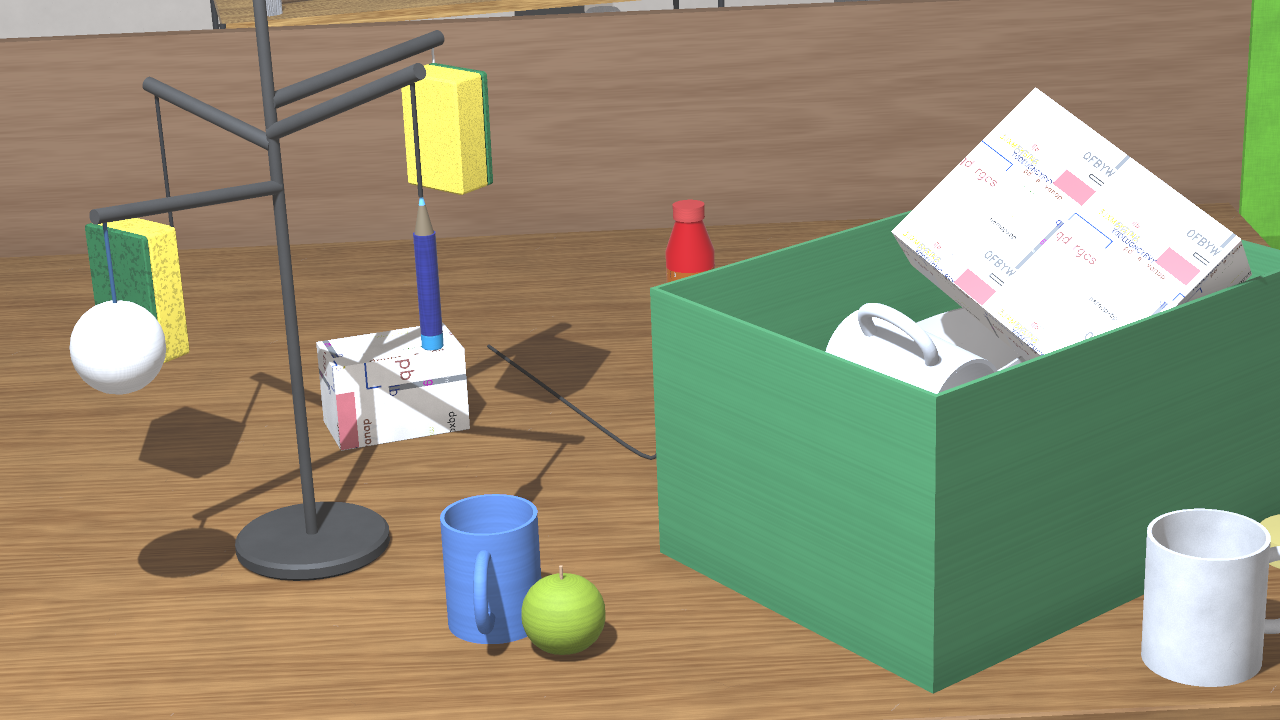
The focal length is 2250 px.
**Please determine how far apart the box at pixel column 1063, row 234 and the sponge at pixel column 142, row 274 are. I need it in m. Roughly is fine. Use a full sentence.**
The Euclidean distance from the box at pixel column 1063, row 234 to the sponge at pixel column 142, row 274 measures 0.7 meters.

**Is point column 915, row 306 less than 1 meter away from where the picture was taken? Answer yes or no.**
No

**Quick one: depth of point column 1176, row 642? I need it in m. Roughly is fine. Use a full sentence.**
Point column 1176, row 642 appears at a camera distance of 1.5 meters.

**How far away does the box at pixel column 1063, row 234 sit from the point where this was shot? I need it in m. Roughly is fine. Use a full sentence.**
Relative to the camera, the box at pixel column 1063, row 234 sits at a depth of 1.7 meters.

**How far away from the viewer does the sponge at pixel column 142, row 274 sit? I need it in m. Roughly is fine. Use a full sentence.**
The camera sees the sponge at pixel column 142, row 274 at a depth of 1.8 meters.

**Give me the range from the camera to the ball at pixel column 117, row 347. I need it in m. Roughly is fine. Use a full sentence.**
The ball at pixel column 117, row 347 sits 1.6 meters from the camera.

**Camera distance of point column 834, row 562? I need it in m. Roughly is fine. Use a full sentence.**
The camera sees point column 834, row 562 at a depth of 1.6 meters.

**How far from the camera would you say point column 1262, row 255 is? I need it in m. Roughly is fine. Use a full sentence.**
Point column 1262, row 255 lies at roughly 1.7 meters from the camera.

